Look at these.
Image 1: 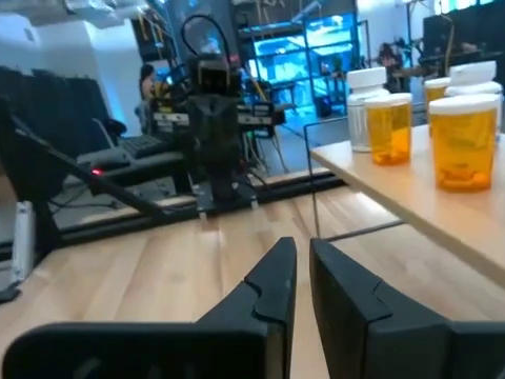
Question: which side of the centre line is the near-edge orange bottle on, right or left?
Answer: right

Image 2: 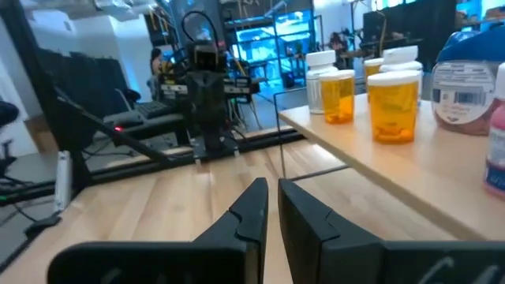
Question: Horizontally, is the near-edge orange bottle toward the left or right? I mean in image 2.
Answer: right

